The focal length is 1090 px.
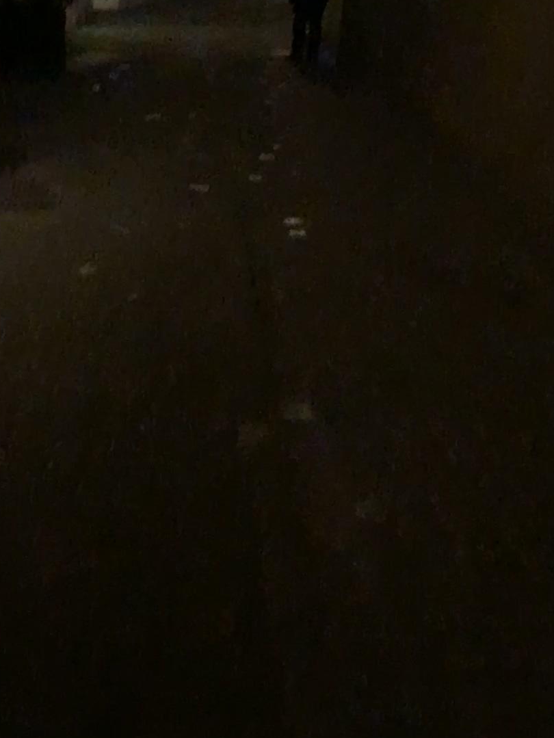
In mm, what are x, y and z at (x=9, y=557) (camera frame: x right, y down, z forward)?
(-586, 412, 2385)

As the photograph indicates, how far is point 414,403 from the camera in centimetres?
328

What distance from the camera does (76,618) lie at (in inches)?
86.8

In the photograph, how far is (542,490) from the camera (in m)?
2.83

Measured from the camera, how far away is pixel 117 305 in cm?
389

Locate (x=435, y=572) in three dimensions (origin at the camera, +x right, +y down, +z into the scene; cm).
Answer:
(35, 45, 247)

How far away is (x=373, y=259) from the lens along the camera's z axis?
455 cm

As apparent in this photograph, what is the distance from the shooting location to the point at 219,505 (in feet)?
8.81

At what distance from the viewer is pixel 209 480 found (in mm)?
2798

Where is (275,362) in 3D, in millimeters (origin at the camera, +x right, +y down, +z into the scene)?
(-3, -22, 3524)

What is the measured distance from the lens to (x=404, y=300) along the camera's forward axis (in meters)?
4.09

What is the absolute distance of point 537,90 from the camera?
15.0 feet
